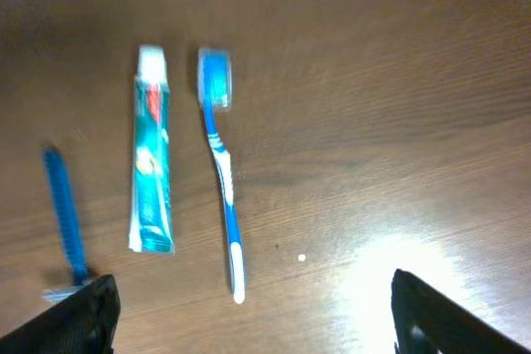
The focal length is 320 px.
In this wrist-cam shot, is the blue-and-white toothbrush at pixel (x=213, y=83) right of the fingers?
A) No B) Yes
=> A
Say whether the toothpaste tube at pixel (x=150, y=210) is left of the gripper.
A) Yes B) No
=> A
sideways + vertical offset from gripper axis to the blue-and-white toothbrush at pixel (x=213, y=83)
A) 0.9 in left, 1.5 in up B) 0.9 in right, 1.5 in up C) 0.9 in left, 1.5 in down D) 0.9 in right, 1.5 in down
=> A
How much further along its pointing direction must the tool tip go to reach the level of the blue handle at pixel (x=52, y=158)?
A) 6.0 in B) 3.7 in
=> A
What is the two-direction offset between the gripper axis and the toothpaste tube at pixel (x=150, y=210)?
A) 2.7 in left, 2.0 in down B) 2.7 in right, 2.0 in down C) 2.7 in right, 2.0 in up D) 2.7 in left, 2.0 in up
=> A
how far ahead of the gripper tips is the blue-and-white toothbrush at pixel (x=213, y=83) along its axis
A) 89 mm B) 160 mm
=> B
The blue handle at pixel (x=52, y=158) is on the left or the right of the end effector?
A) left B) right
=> A
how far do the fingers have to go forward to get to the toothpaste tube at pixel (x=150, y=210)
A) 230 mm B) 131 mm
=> B
